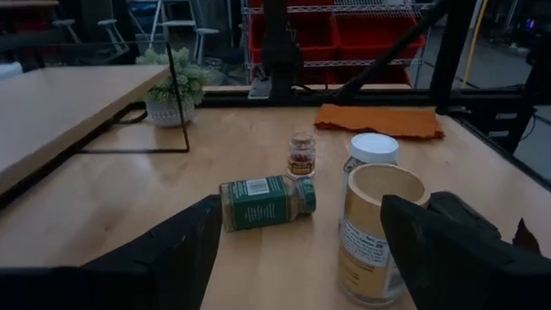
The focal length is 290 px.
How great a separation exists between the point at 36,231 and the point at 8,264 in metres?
0.047

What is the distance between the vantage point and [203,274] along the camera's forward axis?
8.7 centimetres

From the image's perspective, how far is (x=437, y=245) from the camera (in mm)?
75

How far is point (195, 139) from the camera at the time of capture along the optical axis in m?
0.541

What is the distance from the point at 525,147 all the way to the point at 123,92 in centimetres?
269.1

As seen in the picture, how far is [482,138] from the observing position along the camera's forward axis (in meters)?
0.517

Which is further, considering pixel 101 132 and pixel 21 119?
pixel 101 132

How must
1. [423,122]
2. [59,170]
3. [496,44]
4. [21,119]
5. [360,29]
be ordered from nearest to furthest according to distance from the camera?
[21,119]
[59,170]
[423,122]
[360,29]
[496,44]

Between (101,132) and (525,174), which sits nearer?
(525,174)

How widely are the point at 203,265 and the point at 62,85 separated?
365 millimetres

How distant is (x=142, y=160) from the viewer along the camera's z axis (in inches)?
18.65

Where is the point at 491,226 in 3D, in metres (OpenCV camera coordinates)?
(0.159, 0.053, 0.208)

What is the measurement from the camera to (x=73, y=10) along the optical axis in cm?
323.8

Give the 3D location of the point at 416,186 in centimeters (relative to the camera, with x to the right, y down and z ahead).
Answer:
(10.5, 2.3, 21.2)

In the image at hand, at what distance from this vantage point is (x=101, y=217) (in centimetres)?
35.3

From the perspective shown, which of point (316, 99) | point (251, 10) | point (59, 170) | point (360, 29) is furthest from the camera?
point (360, 29)

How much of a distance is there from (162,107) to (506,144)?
2.581 ft

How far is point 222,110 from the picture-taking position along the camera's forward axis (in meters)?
0.667

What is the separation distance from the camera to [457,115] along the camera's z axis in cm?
61.4

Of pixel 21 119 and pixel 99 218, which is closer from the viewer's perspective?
pixel 21 119

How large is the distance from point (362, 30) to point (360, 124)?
1694 mm

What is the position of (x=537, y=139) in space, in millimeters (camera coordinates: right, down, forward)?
(2017, -117, 2183)

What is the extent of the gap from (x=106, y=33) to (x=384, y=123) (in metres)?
3.655
